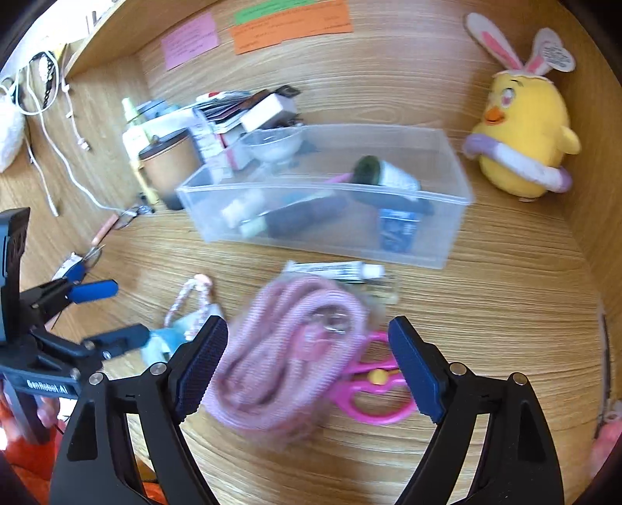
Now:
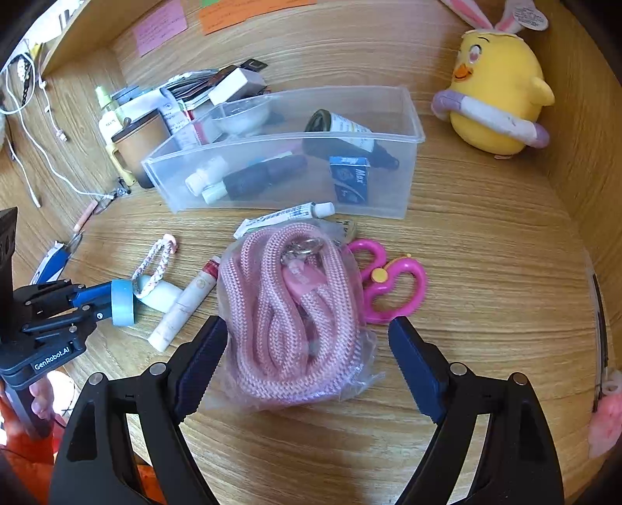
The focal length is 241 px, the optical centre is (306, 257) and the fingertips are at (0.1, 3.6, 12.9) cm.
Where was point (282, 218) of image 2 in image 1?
[330, 274]
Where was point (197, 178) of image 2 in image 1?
[233, 210]
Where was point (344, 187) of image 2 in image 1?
[390, 238]
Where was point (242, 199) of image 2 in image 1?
[282, 238]
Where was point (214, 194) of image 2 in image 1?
[251, 229]
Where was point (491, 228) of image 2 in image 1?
[516, 276]
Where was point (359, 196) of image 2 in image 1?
[402, 246]
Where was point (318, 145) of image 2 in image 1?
[368, 196]
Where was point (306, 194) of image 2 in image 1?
[348, 237]
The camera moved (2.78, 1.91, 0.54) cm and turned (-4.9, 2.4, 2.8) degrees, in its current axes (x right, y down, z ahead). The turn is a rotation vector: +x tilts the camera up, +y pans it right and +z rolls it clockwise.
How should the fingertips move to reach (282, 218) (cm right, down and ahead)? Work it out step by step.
In image 1: (330, 274)
Lens distortion: small
With the camera's turn undone = (330, 274) rotated by (4.9, -2.4, -2.8) degrees = (320, 252)
Disparity in x = 320 - 282 = 38 px
Pixels from centre = 320 - 306 = 14 px
Depth = (focal length * move right - pixels from centre * move ahead) / disparity = (241 * 2.78 - 14 * 0.54) / 38 = (669.98 - 7.56) / 38 = 662.42 / 38 = 17.4 cm
Right of the camera = (x - centre x) * depth / focal length = (282 - 306) * 17.4 / 241 = -1.7 cm
Down from the camera = (y - centre y) * depth / focal length = (218 - 257) * 17.4 / 241 = -2.8 cm
Offset = (right, down, depth) - fingertips = (-1.7, -2.8, 17.4) - (0.1, 3.6, 12.9) = (-1.8, -6.4, 4.5) cm
Would the fingertips close on that exact spot? no
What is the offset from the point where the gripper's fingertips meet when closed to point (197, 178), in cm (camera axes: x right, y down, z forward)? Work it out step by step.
In image 1: (233, 210)
Lens distortion: too large to triangulate
Depth by eye ~ 19.9 cm
Right of the camera ~ -10.2 cm
Down from the camera ~ -7.4 cm
Offset = (right, down, depth) - fingertips = (-10.2, -7.4, 19.9) - (0.1, 3.6, 12.9) = (-10.3, -11.0, 7.0) cm
Would the fingertips close on that exact spot? no
